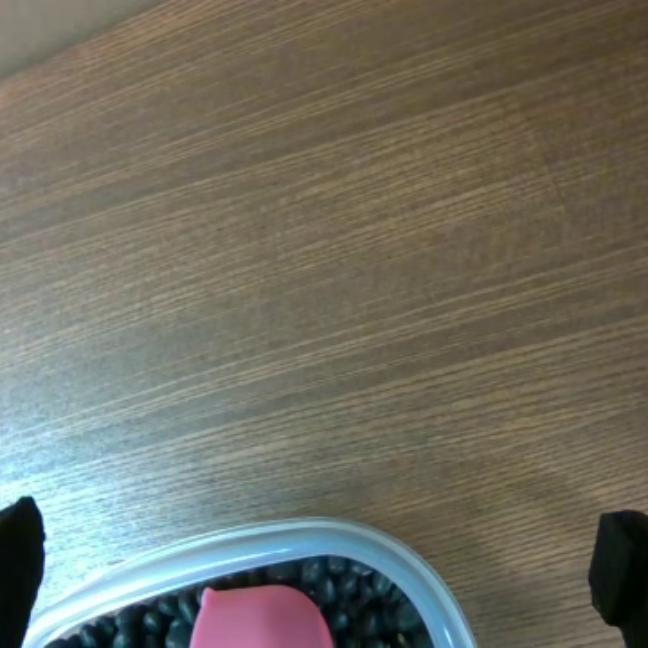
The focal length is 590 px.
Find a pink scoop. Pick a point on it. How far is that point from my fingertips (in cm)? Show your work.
Where the fingertips would meet: at (326, 537), depth ~ 9.5 cm
Pink scoop: at (254, 618), depth ~ 18.4 cm
Forward = object depth - fingertip depth = 18.4 - 9.5 = 8.9 cm
Right of the fingertips ~ -2.3 cm
Down from the fingertips ~ 5.9 cm
Distance = sqrt(forward**2 + right**2 + down**2) = sqrt(8.9**2 + (-2.3)**2 + 5.9**2) = 10.9 cm
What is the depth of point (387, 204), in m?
0.273
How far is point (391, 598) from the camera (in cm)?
19.8
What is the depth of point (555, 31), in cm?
27.1
